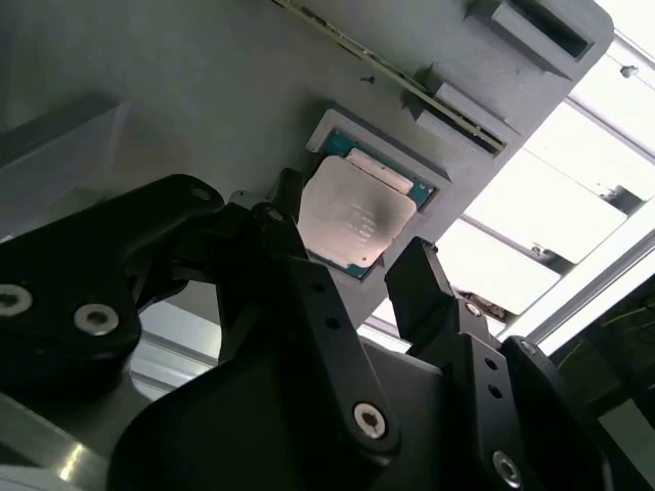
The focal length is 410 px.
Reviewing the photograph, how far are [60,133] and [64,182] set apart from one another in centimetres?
2.2

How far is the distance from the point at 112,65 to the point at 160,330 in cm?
14.5

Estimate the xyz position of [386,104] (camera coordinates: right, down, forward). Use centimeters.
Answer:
(2.3, -5.3, 15.5)

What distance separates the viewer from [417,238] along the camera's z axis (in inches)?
6.00

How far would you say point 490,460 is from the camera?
6.6 cm

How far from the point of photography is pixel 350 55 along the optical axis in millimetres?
146

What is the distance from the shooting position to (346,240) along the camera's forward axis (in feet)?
0.563

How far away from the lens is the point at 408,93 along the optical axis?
0.501 ft

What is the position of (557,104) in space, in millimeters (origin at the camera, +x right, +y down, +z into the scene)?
(87, -52, 151)

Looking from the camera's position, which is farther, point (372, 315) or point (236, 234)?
point (372, 315)

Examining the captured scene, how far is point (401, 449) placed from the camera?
0.225ft

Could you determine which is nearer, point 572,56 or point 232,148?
point 572,56

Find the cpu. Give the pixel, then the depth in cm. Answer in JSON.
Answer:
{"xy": [353, 219], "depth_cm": 16.6}

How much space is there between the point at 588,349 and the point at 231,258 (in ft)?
5.140

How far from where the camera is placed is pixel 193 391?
65 mm

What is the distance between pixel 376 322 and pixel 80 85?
176 millimetres

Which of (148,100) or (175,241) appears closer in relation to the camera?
(175,241)

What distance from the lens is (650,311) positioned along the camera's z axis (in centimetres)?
124.3
